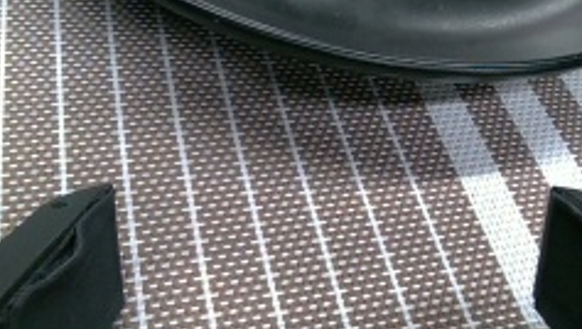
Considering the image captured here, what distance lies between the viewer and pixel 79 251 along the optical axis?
0.241 ft

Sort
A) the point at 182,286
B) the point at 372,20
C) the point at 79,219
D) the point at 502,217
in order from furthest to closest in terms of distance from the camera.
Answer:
1. the point at 372,20
2. the point at 502,217
3. the point at 182,286
4. the point at 79,219

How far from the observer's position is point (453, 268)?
0.11 meters

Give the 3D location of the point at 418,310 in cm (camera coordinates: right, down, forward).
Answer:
(2.6, 3.0, 10.8)

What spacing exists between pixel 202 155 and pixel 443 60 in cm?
5.5

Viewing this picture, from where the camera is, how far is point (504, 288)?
0.372ft

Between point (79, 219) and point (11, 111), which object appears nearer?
point (79, 219)

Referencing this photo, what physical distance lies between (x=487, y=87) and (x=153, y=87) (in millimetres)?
89

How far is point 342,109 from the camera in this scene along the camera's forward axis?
0.13m

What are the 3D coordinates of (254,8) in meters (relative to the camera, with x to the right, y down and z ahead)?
(-0.009, -0.038, 0.132)

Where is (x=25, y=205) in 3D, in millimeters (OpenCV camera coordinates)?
(-54, 8, 107)

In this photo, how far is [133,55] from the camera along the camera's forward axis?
0.13 m

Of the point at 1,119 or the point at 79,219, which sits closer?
the point at 79,219

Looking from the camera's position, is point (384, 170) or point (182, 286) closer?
point (182, 286)

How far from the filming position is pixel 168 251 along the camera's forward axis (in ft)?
0.35

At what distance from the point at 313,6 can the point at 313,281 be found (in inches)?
2.98

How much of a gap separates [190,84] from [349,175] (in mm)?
45

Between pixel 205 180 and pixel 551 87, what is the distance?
10.1cm

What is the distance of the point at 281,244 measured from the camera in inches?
4.38

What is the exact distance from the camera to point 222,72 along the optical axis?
13.5 cm

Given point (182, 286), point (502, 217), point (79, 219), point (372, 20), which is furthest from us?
point (372, 20)

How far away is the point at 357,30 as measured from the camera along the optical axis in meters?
0.14

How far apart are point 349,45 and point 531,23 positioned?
0.213 ft
